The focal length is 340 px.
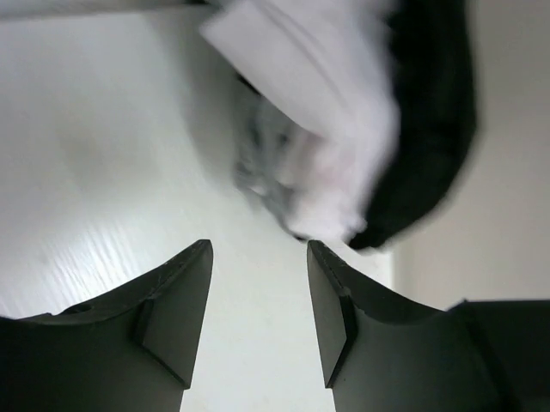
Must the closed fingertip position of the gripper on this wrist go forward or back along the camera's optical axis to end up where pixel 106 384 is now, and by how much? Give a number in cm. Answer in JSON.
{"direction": "back", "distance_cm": 8.8}

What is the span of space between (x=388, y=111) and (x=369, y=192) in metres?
0.054

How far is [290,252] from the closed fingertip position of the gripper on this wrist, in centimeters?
17.1

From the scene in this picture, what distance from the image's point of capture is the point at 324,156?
0.185 metres

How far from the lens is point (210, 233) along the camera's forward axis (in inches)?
9.63

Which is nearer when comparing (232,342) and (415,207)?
(415,207)

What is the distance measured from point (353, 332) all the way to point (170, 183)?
0.560 ft

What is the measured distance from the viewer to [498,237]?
0.384 metres

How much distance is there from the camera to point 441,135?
0.200 m

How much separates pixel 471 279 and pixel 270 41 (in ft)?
1.340

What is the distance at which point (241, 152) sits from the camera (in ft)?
0.775

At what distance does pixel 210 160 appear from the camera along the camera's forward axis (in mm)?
234

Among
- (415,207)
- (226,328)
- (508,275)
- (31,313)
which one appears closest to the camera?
(31,313)

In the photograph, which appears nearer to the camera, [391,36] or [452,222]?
[391,36]

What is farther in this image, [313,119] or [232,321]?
[232,321]

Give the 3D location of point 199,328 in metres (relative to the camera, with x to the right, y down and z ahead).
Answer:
(-0.027, 0.046, 0.130)

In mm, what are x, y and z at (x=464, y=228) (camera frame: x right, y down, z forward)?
(240, 22, 407)

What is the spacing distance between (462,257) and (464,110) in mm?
295

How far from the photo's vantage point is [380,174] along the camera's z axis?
0.705 ft

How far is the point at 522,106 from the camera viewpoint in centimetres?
31.9

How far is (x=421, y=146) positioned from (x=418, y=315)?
16.7cm

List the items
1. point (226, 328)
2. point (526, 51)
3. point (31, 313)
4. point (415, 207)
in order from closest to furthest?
point (31, 313) → point (415, 207) → point (226, 328) → point (526, 51)

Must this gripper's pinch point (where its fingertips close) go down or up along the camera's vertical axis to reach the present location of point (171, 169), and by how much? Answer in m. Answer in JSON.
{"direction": "up", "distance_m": 0.043}

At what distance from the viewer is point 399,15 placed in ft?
0.590

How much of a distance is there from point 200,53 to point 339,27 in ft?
0.297

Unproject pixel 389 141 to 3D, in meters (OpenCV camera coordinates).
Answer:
(0.074, -0.043, 0.204)

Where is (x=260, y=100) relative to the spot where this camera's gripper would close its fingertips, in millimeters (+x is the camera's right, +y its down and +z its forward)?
(0, -77, 35)
